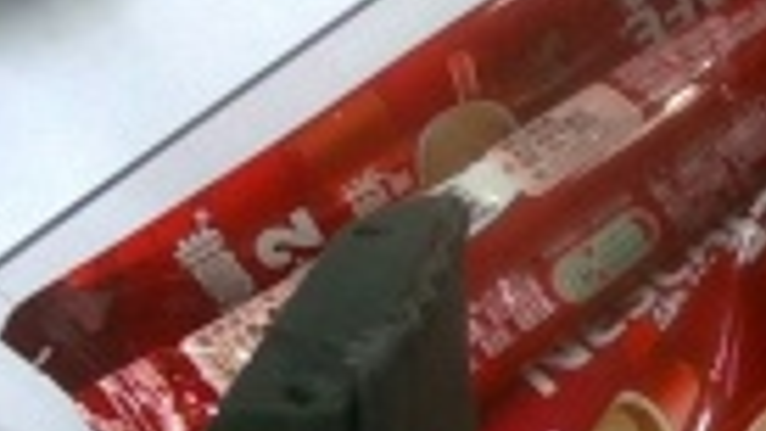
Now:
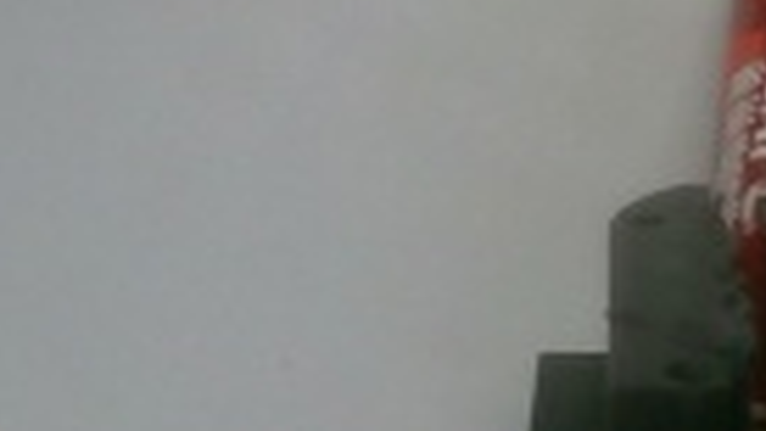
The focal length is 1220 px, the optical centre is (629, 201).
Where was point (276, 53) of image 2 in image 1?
out of view
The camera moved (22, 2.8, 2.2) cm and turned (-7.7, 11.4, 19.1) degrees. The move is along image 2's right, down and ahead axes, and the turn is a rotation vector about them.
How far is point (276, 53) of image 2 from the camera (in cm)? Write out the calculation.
Match in image 1: out of view, so can't triangulate
Depth by eye: about 15.3 cm
